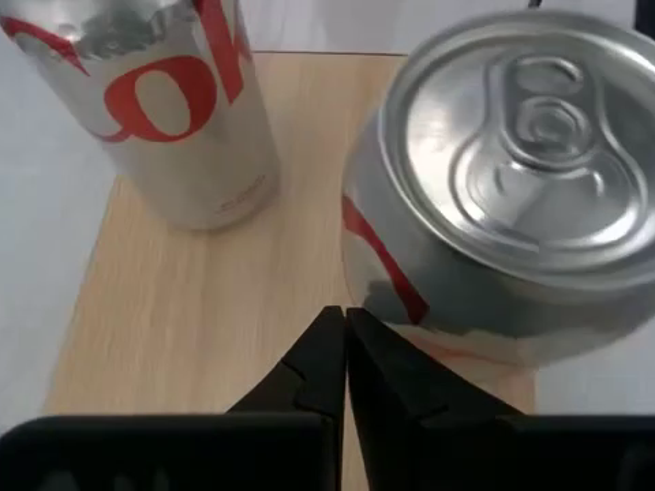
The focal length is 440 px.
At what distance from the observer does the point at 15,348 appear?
0.790 feet

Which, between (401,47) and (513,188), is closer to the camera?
(513,188)

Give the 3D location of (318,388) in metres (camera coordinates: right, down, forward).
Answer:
(-0.001, 0.021, 0.065)

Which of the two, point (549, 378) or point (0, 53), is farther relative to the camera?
point (0, 53)

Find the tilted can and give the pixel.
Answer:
(378, 289)

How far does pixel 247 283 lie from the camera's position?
0.206m

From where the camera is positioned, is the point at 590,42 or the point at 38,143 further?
the point at 38,143

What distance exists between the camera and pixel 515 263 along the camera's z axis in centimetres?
9.2

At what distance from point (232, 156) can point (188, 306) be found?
0.076 meters

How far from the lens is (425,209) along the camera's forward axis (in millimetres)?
96

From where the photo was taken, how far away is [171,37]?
117 millimetres

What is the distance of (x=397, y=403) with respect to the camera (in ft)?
0.213

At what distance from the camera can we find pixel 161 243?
0.212m

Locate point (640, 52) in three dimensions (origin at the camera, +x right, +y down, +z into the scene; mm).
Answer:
(73, -45, 107)

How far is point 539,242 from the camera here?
0.309ft

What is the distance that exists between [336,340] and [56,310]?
0.233 metres

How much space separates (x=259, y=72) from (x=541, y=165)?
19.9 cm
